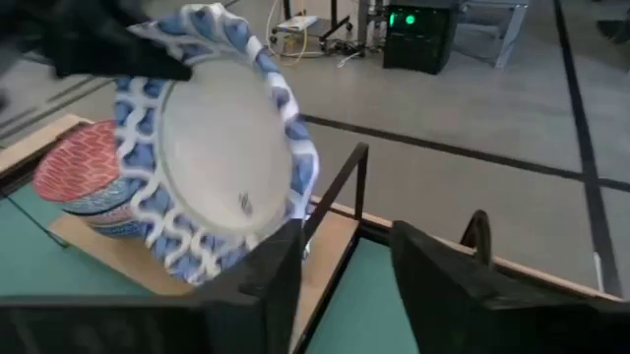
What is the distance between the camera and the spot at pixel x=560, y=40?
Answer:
Depth: 108.5 in.
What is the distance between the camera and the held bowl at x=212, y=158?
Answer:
Depth: 10.0 in.
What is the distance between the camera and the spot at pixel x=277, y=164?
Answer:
Depth: 8.4 in.
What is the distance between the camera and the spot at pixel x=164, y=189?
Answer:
Depth: 10.6 in.
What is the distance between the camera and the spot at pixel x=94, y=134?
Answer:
Depth: 15.2 in.
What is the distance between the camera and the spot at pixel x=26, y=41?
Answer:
Depth: 7.1 in.
